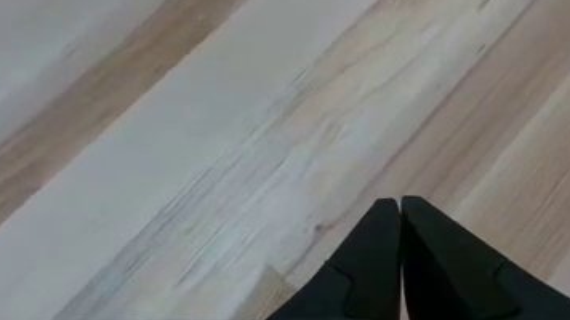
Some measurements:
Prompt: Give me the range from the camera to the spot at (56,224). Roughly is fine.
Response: approximately 22 centimeters

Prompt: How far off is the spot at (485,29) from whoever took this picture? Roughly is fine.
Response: approximately 23 centimeters

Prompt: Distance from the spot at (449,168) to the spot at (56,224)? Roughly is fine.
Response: approximately 16 centimeters

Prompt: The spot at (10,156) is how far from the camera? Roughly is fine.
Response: approximately 23 centimeters

